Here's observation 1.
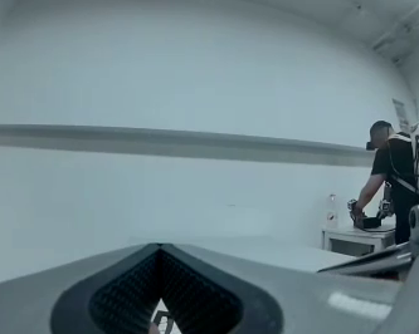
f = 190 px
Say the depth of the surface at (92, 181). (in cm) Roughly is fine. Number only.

112

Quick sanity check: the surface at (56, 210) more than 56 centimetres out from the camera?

yep

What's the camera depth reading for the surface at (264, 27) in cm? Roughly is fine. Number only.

155

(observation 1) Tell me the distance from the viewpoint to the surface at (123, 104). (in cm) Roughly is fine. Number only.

111

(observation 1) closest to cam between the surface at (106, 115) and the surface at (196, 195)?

surface at (106, 115)

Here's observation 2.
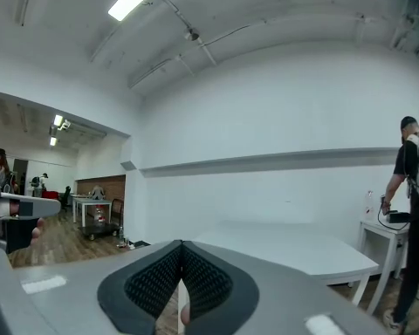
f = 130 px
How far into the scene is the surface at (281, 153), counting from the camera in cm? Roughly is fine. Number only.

125

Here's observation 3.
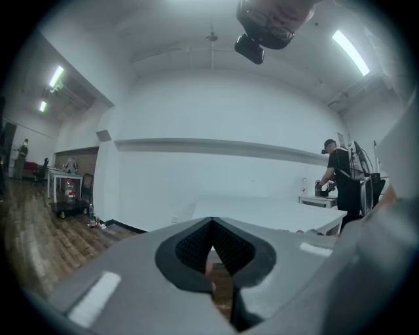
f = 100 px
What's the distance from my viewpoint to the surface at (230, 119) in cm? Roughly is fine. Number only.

121

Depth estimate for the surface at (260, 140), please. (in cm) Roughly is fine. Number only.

116

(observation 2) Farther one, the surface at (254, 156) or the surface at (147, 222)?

surface at (147, 222)

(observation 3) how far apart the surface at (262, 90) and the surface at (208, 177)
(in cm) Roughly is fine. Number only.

167

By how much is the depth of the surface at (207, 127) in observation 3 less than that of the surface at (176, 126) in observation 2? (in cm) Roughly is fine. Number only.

68

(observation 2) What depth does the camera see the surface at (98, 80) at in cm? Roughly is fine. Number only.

148

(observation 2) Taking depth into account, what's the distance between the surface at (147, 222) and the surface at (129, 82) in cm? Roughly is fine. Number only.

268

